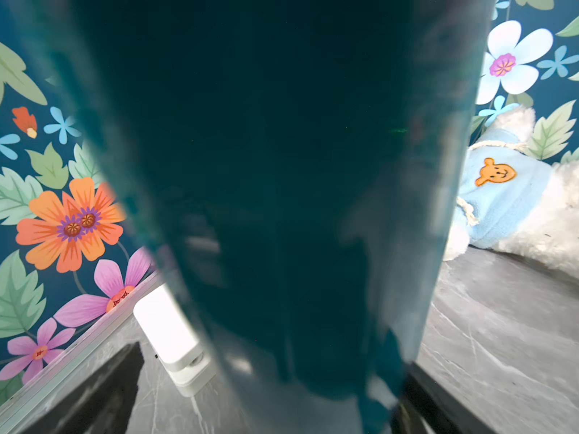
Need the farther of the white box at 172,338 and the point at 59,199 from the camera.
point at 59,199
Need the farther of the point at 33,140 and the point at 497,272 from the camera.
point at 497,272
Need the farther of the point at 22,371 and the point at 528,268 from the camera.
point at 528,268
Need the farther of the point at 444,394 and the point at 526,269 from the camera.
point at 526,269
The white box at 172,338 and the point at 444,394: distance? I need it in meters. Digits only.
0.173
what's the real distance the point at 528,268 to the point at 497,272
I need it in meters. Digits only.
0.039
